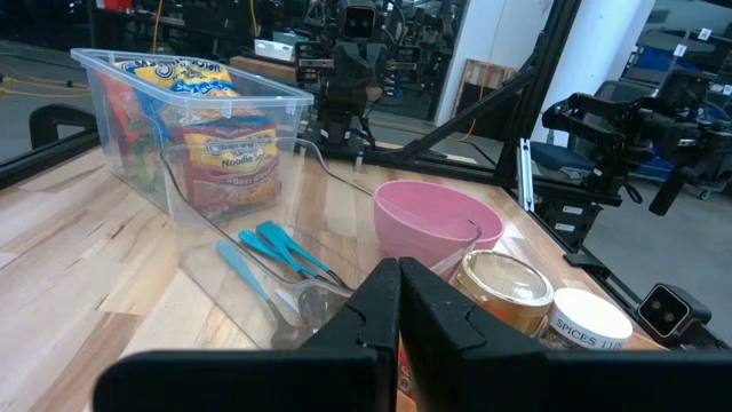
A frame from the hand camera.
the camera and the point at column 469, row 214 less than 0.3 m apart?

no

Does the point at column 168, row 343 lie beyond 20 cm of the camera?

yes

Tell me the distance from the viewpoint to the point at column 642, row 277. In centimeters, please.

The camera is 243.6 cm from the point at column 642, row 277.

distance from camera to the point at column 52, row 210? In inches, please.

That's 15.6 in.

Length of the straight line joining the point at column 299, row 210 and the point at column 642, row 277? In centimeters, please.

Best guess: 275.3 cm.

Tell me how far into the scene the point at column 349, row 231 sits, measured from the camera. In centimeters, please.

Roughly 48.4 cm.

